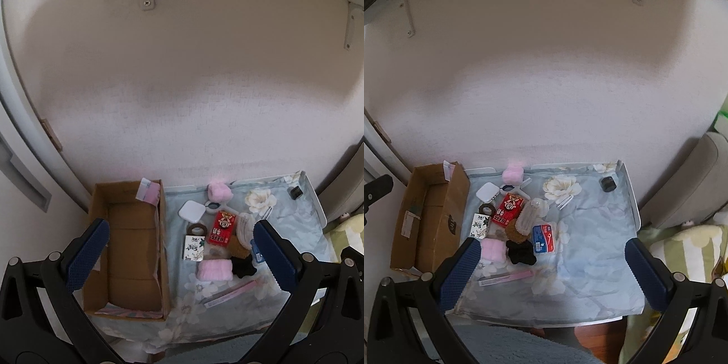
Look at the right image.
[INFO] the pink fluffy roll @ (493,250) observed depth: 35 cm
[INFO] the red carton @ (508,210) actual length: 9 cm
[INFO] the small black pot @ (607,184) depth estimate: 44 cm
